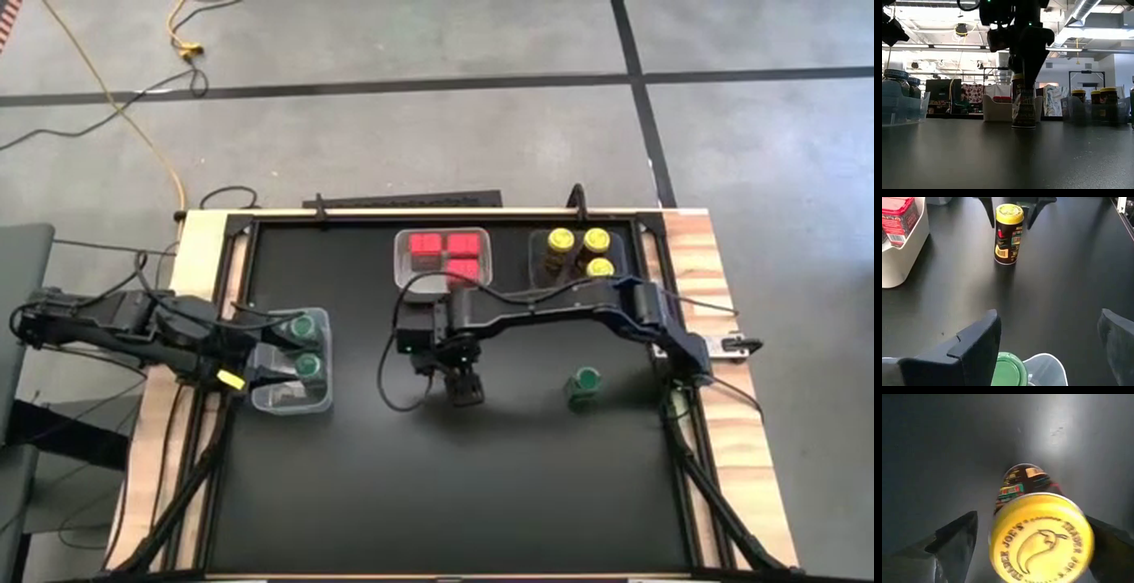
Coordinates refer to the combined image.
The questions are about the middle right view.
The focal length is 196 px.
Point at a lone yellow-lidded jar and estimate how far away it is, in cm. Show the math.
Location: (1008, 234)
Endpoints: (996, 233), (1022, 234)
Apparent size = sqrt((1022 - 996)**2 + (234 - 233)**2) = 26 px
True size ~ 4.7 cm
Distance from the camera = focal length * true size / apparent size = 196 * 4.7 / 26 = 35.4 cm
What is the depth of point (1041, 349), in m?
0.30
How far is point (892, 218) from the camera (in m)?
0.32
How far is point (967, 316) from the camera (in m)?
0.31
